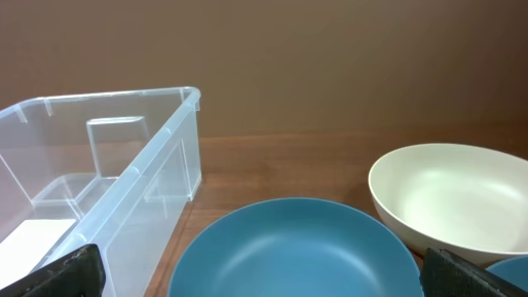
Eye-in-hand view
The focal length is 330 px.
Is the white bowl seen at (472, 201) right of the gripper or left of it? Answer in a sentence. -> From the hand's current position, the white bowl seen at (472, 201) is to the right.
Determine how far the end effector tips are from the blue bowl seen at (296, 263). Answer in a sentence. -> The distance from the fingertips to the blue bowl seen at (296, 263) is 26 centimetres.
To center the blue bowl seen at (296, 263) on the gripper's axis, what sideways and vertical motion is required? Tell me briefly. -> Go 2 centimetres to the right and 18 centimetres down.
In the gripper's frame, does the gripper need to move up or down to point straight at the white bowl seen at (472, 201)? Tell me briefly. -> The gripper should go down.
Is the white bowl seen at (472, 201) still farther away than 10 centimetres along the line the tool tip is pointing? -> yes
